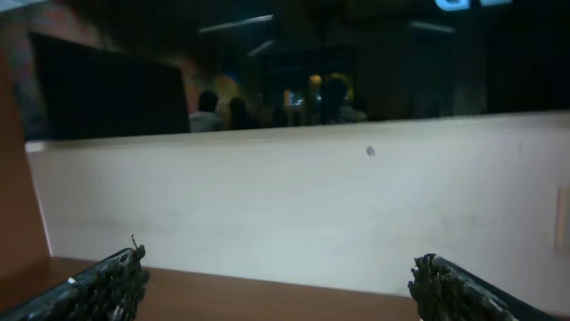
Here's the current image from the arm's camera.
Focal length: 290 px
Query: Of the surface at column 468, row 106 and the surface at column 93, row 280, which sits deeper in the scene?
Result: surface at column 468, row 106
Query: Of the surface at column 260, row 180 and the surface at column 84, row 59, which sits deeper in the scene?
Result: surface at column 84, row 59
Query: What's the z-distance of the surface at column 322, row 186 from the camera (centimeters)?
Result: 67.2
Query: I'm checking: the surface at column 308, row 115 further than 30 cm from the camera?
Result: yes
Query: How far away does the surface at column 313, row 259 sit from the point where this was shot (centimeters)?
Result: 70.2
